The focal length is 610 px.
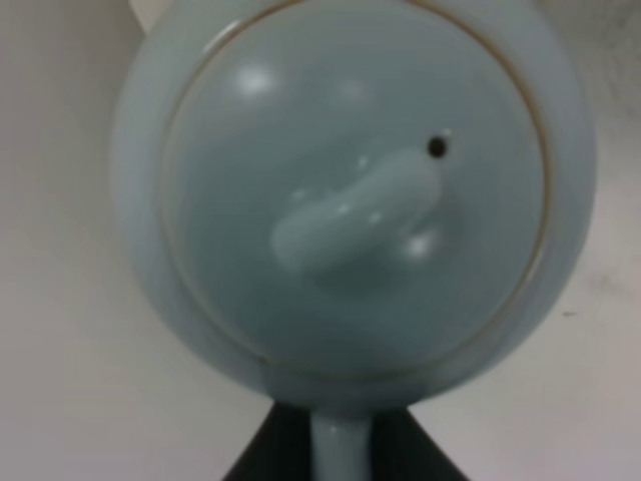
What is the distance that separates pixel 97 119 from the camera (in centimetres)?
27.6

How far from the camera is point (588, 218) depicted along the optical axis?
0.598ft

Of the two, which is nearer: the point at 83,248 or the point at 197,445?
the point at 83,248

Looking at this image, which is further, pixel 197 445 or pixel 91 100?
pixel 197 445

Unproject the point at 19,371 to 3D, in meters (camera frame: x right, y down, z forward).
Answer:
(-0.148, 0.061, 0.296)

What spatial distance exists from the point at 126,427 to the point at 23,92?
0.576ft

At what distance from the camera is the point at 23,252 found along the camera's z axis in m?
0.280

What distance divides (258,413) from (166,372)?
0.068m

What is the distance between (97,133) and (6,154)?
0.126 ft

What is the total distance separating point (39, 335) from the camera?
0.967 feet

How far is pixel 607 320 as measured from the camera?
209mm

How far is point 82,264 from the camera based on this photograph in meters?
0.294

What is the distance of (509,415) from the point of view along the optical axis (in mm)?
282

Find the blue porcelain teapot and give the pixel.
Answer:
(350, 189)

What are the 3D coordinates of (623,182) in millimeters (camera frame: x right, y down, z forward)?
(84, -18, 173)

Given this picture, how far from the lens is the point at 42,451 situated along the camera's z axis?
0.312 m

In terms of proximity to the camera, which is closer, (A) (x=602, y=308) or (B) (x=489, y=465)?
(A) (x=602, y=308)

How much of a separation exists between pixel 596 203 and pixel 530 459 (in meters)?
0.162
